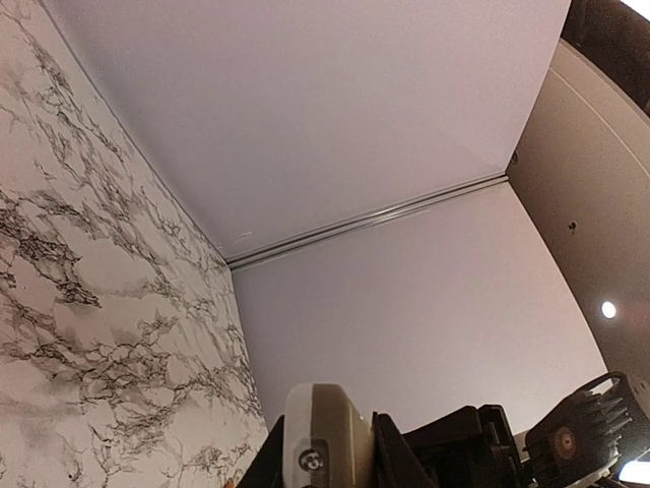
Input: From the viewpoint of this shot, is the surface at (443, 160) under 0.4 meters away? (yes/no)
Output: no
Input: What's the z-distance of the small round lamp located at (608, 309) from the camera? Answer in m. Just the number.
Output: 1.898
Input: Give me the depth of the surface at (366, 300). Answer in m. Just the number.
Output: 0.920
